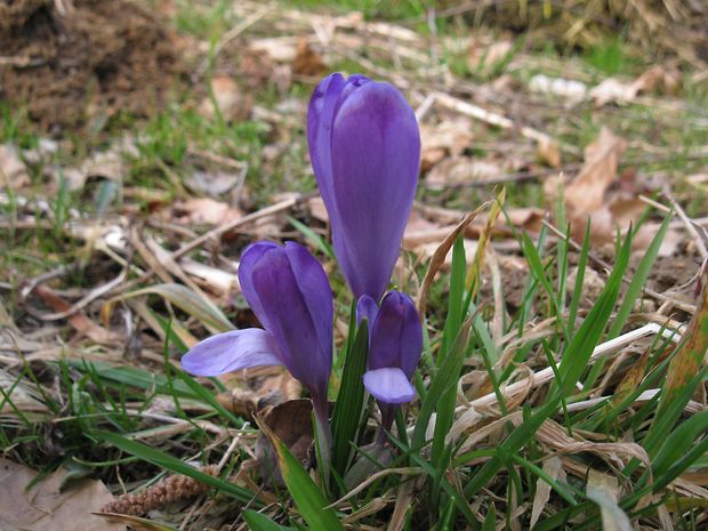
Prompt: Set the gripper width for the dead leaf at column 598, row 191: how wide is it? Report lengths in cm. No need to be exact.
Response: Probably around 4 centimeters.

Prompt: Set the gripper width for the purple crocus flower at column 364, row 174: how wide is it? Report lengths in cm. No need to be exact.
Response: Probably around 2 centimeters.

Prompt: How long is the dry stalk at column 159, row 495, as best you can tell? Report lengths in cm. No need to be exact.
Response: About 3 centimeters.

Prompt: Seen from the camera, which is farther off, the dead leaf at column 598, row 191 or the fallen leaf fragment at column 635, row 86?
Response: The fallen leaf fragment.

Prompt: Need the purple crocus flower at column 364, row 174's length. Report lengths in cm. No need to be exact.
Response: About 4 centimeters, I think.

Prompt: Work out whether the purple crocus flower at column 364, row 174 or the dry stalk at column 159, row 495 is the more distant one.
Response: The dry stalk lies farther out.

